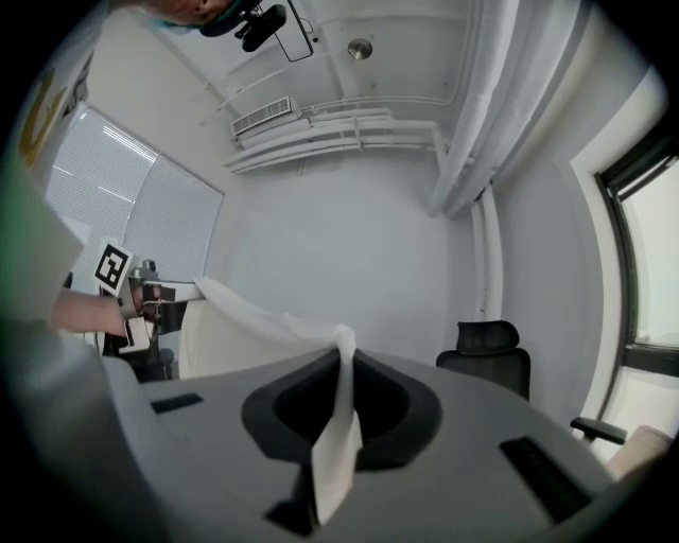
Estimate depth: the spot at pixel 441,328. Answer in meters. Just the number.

1.321

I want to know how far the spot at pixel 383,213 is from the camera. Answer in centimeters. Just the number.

165.9

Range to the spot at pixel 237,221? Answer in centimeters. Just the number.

222.1

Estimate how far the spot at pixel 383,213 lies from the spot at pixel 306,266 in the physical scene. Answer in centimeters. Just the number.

103.8

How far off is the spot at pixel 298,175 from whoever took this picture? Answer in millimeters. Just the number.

2063

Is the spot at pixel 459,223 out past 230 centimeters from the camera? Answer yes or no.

No.

